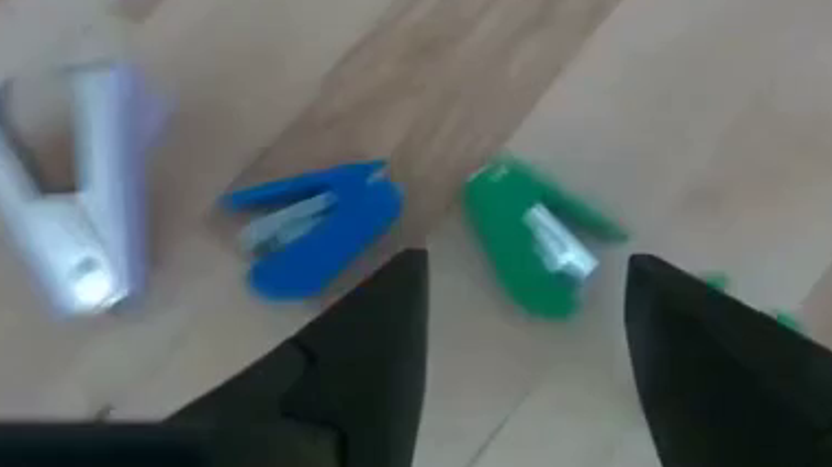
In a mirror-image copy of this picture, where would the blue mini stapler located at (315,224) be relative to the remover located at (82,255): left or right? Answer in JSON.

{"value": "left"}

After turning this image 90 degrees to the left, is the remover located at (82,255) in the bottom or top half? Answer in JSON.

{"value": "bottom"}

